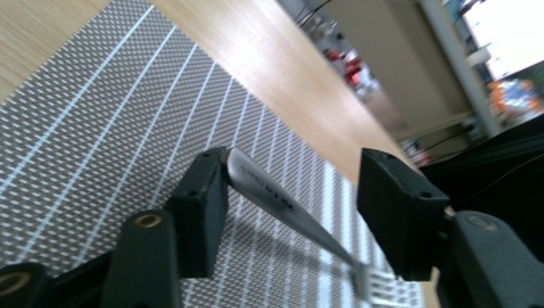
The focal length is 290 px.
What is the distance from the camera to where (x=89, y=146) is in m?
0.095

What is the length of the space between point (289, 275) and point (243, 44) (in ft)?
0.453

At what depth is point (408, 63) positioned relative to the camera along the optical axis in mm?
1502

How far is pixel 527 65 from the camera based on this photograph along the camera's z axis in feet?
5.547

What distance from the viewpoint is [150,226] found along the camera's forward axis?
6.2cm

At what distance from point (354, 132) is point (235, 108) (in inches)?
5.82

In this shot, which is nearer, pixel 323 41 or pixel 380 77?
pixel 380 77

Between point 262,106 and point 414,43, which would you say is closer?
point 262,106

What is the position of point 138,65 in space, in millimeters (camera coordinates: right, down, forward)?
(-56, -37, 120)

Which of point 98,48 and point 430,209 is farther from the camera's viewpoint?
point 98,48

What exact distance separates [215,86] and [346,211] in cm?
12.6

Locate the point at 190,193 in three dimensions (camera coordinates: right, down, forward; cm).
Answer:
(-2.0, 0.9, 7.0)

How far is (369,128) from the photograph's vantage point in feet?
0.984

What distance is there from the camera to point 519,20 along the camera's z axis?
1560 millimetres

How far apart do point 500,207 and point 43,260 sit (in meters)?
1.622

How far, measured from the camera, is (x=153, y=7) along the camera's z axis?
0.137 meters

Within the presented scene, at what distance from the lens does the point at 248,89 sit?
17.0cm
